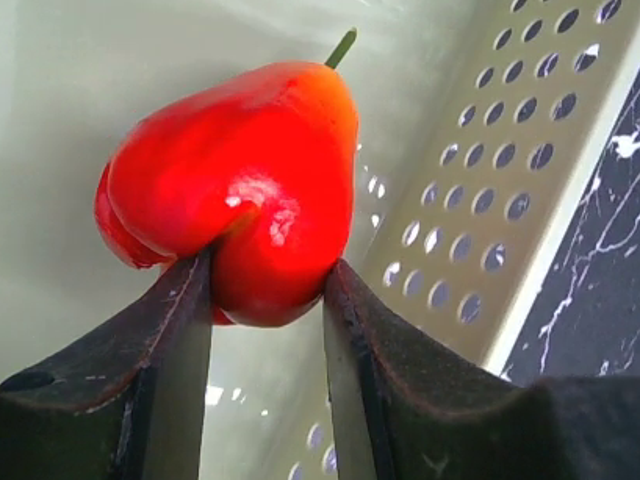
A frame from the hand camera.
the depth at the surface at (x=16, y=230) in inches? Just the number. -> 7.6
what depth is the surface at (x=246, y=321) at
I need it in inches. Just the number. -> 5.4
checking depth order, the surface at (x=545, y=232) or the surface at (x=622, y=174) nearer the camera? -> surface at (x=545, y=232)
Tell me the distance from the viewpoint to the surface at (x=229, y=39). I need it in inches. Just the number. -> 8.1
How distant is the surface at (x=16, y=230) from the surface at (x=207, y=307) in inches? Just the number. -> 4.0
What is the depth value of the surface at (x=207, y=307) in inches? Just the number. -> 5.0
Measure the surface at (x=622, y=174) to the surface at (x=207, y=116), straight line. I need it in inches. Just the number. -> 7.5
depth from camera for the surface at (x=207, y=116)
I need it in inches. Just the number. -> 5.4
